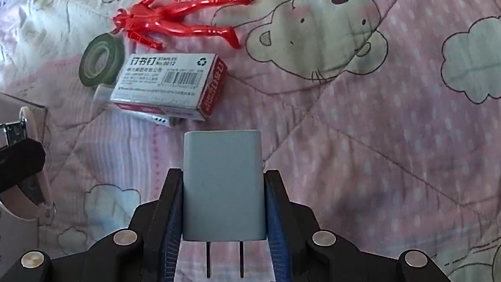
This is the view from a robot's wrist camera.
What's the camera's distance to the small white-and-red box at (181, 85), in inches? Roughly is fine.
7 inches
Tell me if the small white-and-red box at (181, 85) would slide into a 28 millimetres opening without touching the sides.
no
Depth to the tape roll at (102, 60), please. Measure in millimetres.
246 millimetres
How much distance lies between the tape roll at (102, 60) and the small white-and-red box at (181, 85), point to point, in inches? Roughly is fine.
4 inches
